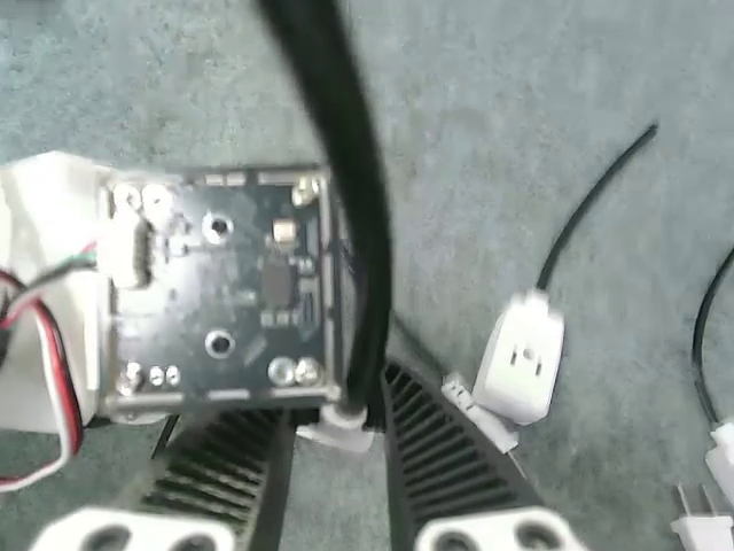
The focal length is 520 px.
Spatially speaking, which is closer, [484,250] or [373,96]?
[484,250]

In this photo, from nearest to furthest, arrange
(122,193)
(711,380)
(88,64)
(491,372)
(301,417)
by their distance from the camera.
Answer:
(122,193) → (301,417) → (491,372) → (711,380) → (88,64)

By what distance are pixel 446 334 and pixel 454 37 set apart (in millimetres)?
182

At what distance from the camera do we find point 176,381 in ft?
0.277

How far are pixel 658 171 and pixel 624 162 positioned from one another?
0.86 inches

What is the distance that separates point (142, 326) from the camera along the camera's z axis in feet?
0.278

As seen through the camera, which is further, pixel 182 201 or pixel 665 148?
pixel 665 148

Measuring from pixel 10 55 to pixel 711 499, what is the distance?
0.422m

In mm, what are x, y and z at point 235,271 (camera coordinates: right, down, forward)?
(-24, -1, 87)

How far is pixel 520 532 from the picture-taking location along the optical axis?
0.075 m

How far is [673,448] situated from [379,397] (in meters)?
0.200

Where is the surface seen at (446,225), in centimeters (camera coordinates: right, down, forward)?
(3.6, -2.7, 27.2)

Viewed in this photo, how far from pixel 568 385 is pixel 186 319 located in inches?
8.33

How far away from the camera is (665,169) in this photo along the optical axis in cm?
29.6

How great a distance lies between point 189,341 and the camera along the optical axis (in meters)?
0.085

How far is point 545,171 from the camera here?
0.946 ft

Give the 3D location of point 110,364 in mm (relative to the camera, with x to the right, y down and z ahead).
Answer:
(-43, 14, 83)

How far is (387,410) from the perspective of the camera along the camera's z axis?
0.107m

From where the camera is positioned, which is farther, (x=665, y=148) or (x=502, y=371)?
(x=665, y=148)

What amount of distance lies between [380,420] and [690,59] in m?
0.333

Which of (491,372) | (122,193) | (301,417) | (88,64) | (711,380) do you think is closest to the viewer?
(122,193)

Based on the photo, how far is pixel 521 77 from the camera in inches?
12.10

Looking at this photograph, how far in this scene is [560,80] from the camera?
0.309 meters
